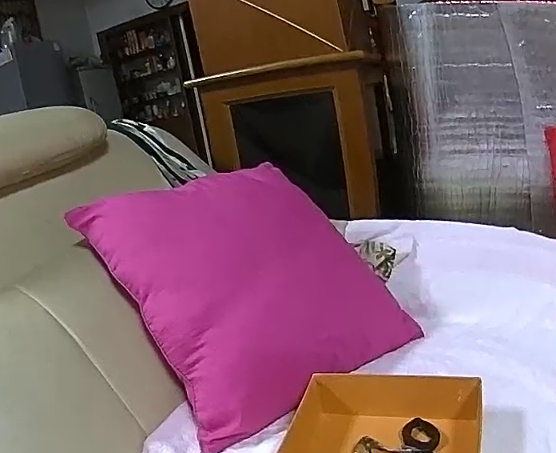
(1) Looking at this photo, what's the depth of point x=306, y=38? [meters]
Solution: 1.074 m.
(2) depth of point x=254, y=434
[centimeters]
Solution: 53.4 cm.
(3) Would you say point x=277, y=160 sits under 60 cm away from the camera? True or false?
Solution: False.
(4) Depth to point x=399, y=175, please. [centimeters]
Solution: 130.6 cm.
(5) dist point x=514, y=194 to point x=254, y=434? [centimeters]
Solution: 99.0 cm.
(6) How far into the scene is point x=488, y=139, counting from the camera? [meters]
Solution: 1.181 m.
